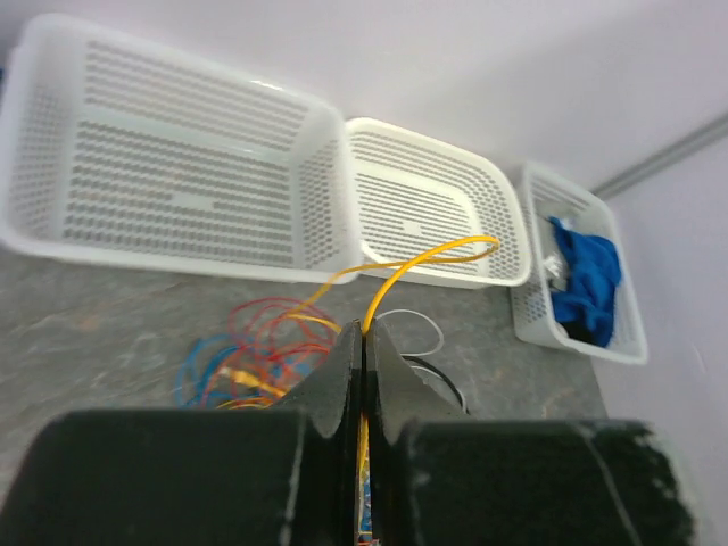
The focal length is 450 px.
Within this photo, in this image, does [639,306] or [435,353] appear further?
[639,306]

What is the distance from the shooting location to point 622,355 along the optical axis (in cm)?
74.2

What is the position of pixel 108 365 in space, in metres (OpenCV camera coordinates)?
(-0.261, 0.091, 0.441)

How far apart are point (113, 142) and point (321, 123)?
0.835ft

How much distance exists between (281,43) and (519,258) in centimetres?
48.2

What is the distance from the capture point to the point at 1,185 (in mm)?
358

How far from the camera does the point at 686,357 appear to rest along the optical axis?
768mm

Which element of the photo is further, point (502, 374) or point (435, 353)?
point (502, 374)

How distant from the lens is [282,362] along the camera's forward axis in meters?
0.535

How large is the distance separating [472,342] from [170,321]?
44.9 centimetres

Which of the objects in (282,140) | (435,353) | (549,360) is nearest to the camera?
(282,140)

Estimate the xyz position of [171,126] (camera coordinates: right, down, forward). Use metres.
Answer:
(-0.252, -0.187, 0.559)

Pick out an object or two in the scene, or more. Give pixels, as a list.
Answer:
- thin yellow wire [423, 258]

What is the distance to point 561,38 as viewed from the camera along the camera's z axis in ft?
1.843

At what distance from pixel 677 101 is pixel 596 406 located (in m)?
0.539

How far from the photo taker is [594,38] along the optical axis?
0.568 metres

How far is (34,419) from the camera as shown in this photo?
1.297 ft

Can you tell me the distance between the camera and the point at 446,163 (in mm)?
759
